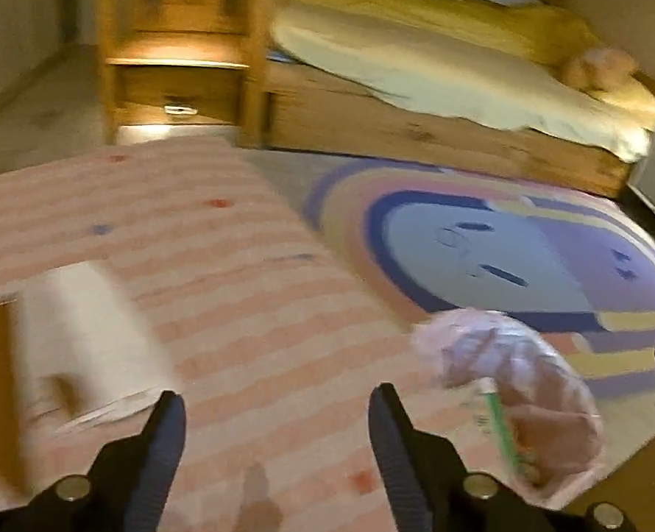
How much farther than the point at (345, 385) is the point at (619, 261) from the camera? Roughly is fine.
Answer: By about 1.1 metres.
I want to know how far the point at (247, 166) is from the camera. Roughly is fine.
Answer: Roughly 0.4 metres from the viewpoint.
is the point at (354, 15) nearer to camera compared to the point at (474, 120)
Answer: No.
How far into the scene is the point at (436, 357), counting from the camera? Roughly is fine.
Answer: Roughly 0.5 metres from the viewpoint.
What's the z-distance of the point at (632, 282) from the camera? Roughly is fine.
Answer: Depth: 1.2 metres.
